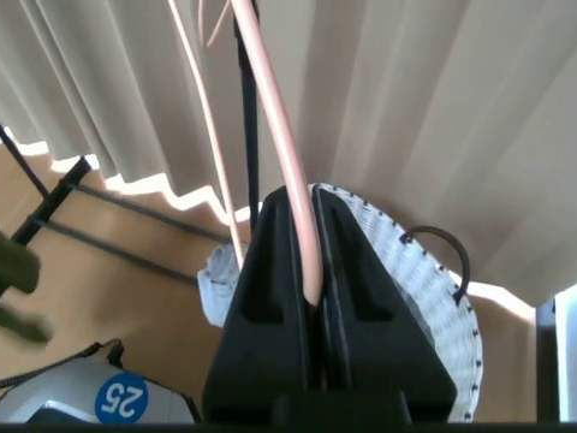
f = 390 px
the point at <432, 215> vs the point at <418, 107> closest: point at <418, 107>
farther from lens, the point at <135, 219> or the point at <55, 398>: point at <135, 219>
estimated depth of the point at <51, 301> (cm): 110
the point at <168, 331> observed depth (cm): 106
